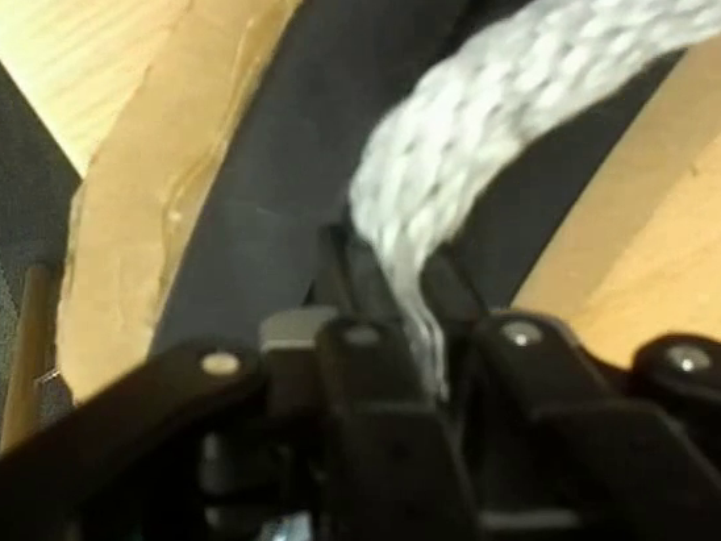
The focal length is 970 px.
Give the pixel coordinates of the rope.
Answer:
(633,20)

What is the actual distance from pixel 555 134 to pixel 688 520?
0.366 ft

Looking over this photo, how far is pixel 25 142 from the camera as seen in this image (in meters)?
1.27

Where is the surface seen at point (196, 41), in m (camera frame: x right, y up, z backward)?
(-0.033, 0.047, -0.193)

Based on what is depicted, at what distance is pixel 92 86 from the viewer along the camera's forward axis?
0.26 metres

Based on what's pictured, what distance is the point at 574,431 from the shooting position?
0.10 metres

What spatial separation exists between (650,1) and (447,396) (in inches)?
2.95

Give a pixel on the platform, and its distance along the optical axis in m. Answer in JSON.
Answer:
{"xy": [311, 125], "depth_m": 0.184}

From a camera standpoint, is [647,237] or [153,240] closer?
[153,240]

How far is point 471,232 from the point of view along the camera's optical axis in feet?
0.65

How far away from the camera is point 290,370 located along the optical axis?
0.422ft

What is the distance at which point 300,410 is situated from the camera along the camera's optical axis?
0.399 ft

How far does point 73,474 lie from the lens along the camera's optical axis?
0.10m

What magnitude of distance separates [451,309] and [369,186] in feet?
0.10

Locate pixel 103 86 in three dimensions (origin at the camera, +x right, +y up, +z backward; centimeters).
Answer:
(-7.2, 5.1, -26.2)

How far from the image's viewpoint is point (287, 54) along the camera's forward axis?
7.11 inches

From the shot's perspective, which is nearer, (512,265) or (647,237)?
(512,265)

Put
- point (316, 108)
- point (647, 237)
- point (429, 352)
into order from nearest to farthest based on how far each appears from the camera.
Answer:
point (429, 352), point (316, 108), point (647, 237)

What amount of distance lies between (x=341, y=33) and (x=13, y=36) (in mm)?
121
